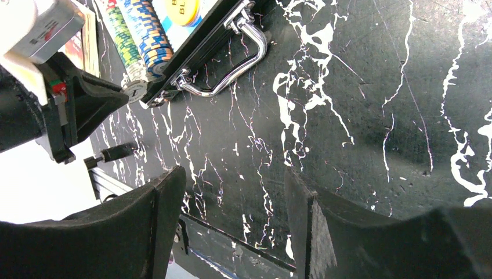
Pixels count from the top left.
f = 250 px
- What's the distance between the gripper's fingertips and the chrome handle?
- About 127 mm.
